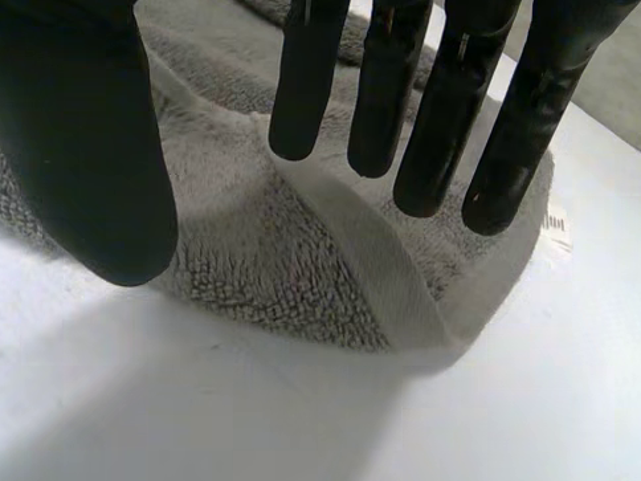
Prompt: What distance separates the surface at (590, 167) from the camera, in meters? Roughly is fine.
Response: 0.48 m

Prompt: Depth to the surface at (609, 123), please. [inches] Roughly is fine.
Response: 22 in

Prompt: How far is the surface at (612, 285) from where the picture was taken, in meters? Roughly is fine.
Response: 0.36 m

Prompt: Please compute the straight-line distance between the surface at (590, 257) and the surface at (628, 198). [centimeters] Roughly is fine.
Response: 13 cm

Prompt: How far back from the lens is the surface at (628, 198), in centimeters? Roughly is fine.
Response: 46 cm

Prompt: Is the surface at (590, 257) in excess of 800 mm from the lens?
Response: no

